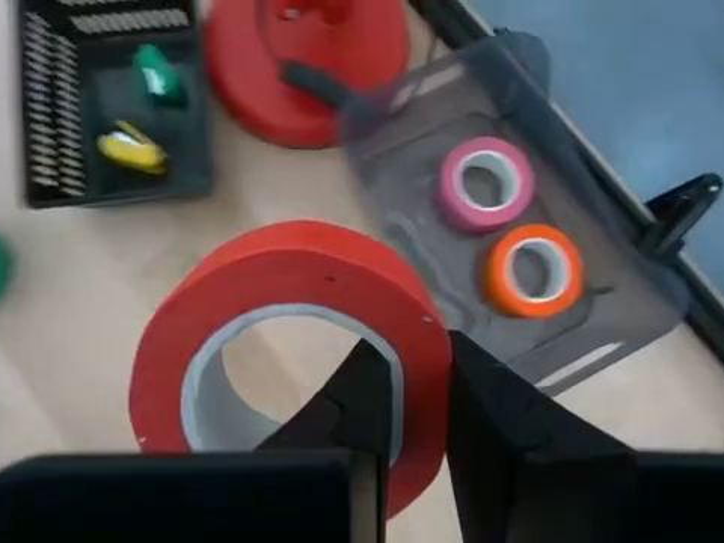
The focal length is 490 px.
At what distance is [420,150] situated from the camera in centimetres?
35.6

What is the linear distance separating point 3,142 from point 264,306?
0.369 meters

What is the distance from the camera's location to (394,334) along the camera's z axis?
87 mm

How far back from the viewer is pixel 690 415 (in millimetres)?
339

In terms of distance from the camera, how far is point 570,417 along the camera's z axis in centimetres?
6.7

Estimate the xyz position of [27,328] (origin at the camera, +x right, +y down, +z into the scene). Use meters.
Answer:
(-0.224, 0.038, 0.331)

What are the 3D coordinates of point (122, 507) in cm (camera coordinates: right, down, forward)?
(-1.6, 1.6, 3.4)

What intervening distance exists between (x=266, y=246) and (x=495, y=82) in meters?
0.298

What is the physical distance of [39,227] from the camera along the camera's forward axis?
342mm

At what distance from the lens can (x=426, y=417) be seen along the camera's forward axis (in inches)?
3.61

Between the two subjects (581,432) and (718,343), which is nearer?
(581,432)

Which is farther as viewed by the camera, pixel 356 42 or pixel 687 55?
pixel 687 55

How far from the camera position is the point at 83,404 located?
0.325 metres

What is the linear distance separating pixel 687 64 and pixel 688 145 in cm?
23.9

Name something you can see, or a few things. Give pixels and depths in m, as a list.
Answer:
- pink roll (484, 181): 0.344 m
- red tape roll (285, 335): 0.338 m
- orange roll (536, 272): 0.341 m

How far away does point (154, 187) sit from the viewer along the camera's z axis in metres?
0.310

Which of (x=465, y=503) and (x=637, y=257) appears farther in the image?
(x=637, y=257)

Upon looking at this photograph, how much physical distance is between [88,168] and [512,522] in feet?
1.199
